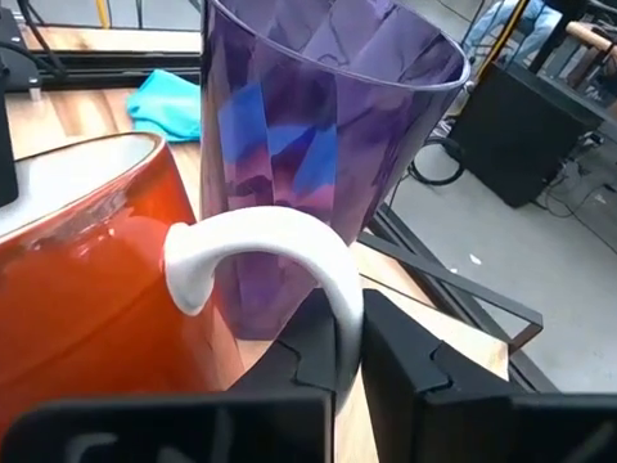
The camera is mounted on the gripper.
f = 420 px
I need to point straight at the handle at (x=270, y=229). How much left/right, how much up/down, in meters? Tell me briefly.
Answer:
The move is 0.020 meters left and 0.025 meters up.
What depth does the camera see the handle at (x=270, y=229) at, in meters? Tell me briefly.
Answer:
Roughly 0.089 meters.
Which way and how far, horizontally and vertically, to line the fingers up with the purple tumbler, in meters? Tell me briefly.
Answer:
The offset is 0.006 meters left and 0.055 meters up.
